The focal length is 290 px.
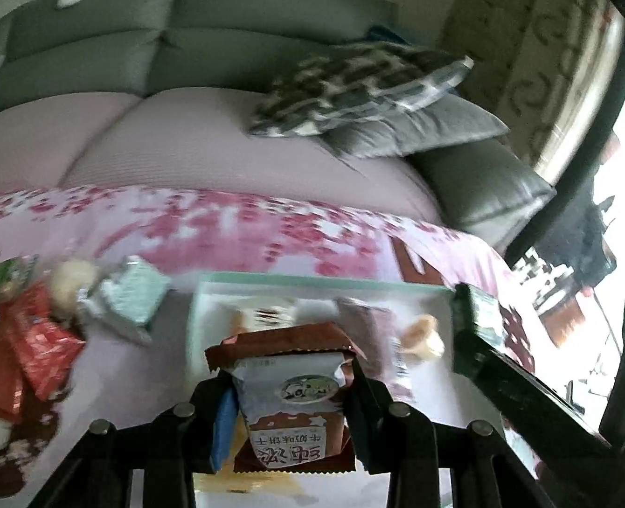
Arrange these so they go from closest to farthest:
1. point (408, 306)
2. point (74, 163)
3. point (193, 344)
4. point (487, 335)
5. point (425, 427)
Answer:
point (425, 427)
point (487, 335)
point (193, 344)
point (408, 306)
point (74, 163)

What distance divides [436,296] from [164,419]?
1.096ft

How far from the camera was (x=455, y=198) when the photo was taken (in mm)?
537

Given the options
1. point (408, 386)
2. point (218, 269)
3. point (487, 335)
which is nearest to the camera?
point (487, 335)

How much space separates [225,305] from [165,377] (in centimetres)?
8.7

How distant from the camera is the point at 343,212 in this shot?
0.41m

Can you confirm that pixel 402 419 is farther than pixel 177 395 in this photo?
No

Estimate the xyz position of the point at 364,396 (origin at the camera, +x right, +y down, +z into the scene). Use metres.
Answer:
(0.018, 0.045, 0.083)

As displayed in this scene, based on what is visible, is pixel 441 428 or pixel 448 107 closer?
pixel 441 428

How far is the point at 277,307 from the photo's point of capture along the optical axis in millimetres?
249

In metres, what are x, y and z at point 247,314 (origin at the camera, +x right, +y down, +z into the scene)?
(-0.054, 0.050, 0.232)

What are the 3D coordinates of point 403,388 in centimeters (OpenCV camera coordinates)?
(8.0, 11.3, 21.8)

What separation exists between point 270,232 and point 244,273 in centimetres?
9.8

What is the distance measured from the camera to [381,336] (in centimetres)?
23.2

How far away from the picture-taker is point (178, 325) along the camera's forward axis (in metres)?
0.23

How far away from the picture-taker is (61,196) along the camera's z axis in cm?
28.3

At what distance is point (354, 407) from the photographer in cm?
8.5

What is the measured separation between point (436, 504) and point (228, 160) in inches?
18.42

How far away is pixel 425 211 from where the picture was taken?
1.746ft

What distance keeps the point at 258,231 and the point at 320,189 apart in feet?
0.51

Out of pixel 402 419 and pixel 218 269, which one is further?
pixel 218 269

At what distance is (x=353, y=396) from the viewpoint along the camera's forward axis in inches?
3.49

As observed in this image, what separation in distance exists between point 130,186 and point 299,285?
281mm
